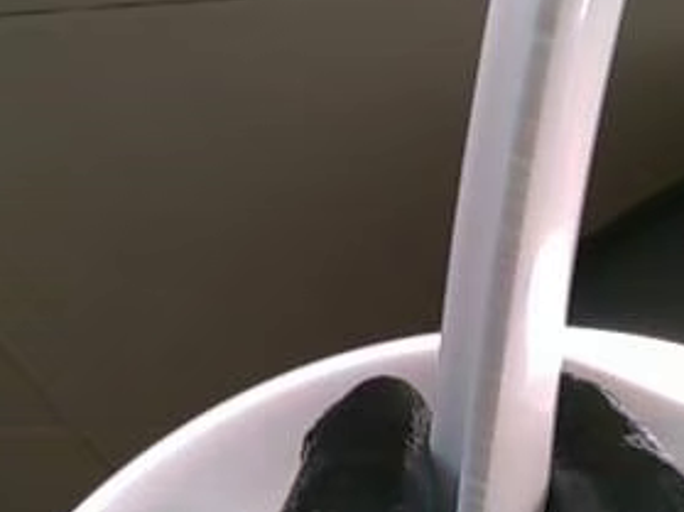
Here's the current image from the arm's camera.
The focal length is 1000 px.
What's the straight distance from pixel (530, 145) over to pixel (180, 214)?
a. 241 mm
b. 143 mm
a
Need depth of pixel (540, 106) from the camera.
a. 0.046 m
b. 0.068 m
b
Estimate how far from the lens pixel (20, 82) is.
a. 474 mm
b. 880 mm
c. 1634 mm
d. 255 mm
d
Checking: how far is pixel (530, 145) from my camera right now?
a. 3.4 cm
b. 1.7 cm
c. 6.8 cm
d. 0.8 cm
c
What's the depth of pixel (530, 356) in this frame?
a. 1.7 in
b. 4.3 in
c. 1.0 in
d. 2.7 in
d
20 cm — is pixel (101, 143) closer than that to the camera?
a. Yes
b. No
b
